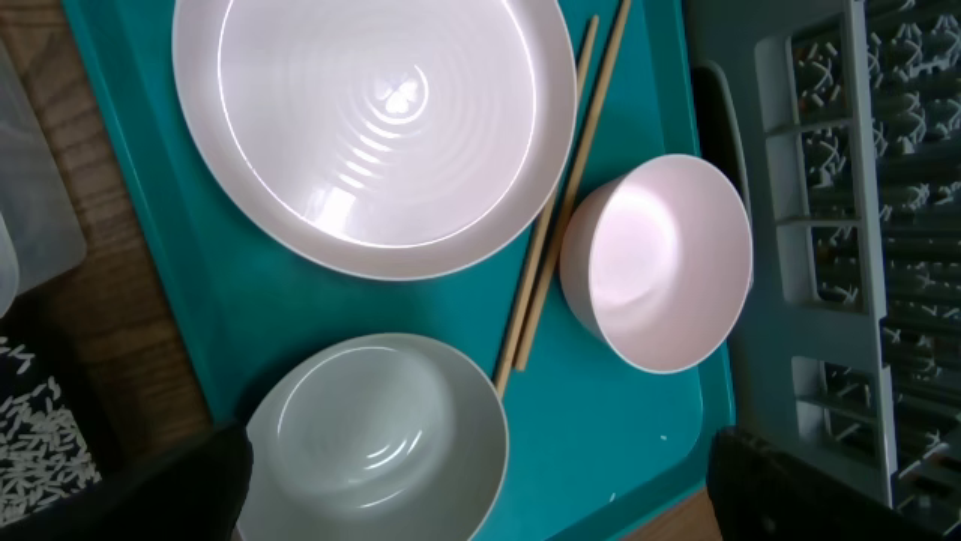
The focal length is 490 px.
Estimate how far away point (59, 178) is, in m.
0.195
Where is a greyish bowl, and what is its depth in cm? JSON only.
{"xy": [382, 442], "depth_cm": 25.9}
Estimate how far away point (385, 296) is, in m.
0.254
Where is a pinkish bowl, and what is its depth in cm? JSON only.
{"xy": [659, 263], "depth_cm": 31.6}
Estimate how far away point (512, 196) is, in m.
0.266
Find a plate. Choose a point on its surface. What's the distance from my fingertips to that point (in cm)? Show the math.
Where the fingertips would meet: pixel (478, 444), depth ≈ 9.5 cm
Plate: pixel (376, 122), depth ≈ 24.1 cm
Ahead = object depth - fingertip depth = 24.1 - 9.5 = 14.6 cm
Right of the fingertips ≈ -5.2 cm
Down from the fingertips ≈ -10.8 cm
Straight-line distance = sqrt(ahead^2 + right^2 + down^2) = sqrt(14.6^2 + (-5.2)^2 + (-10.8)^2) = 18.9 cm
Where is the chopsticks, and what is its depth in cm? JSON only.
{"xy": [566, 211], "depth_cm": 28.7}
